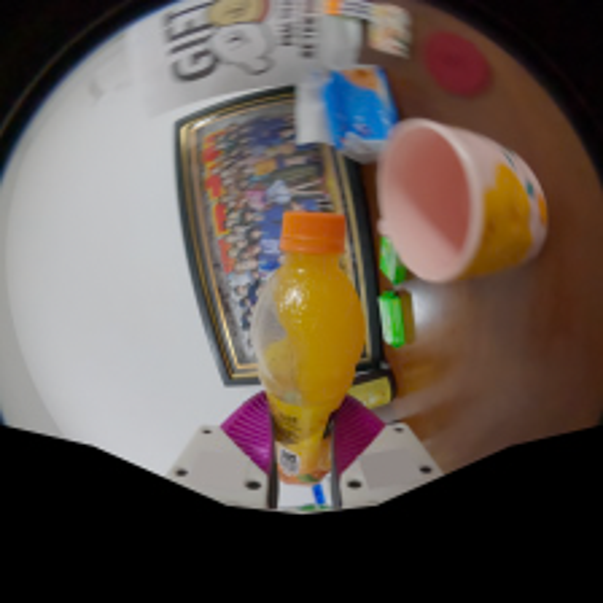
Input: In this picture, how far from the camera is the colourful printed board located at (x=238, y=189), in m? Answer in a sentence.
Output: From the lens, the colourful printed board located at (x=238, y=189) is about 0.402 metres away.
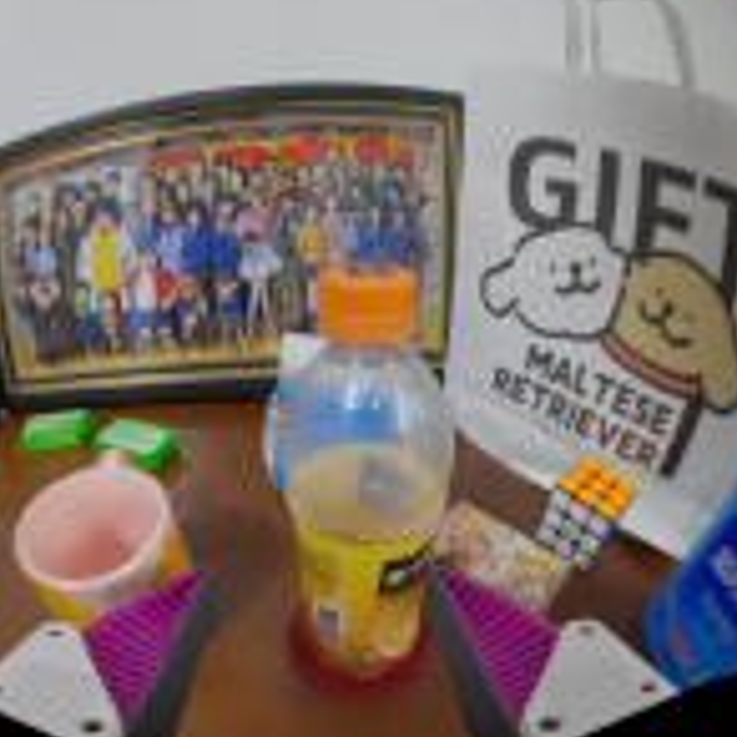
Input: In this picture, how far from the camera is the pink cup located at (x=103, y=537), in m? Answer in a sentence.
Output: From the lens, the pink cup located at (x=103, y=537) is about 0.226 metres away.
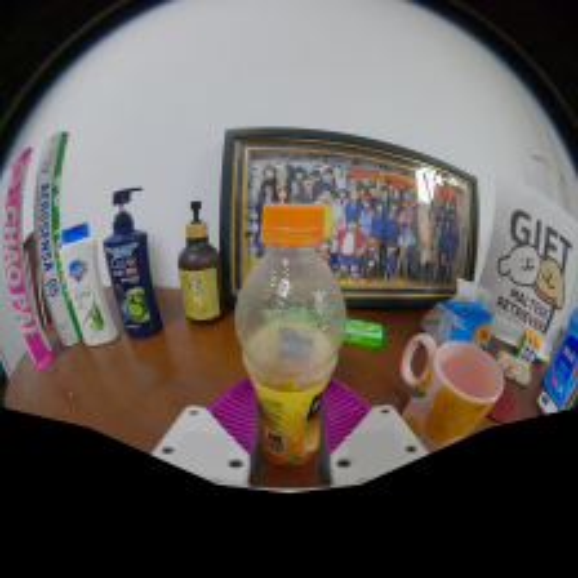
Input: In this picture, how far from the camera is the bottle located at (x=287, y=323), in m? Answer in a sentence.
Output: From the lens, the bottle located at (x=287, y=323) is about 0.087 metres away.
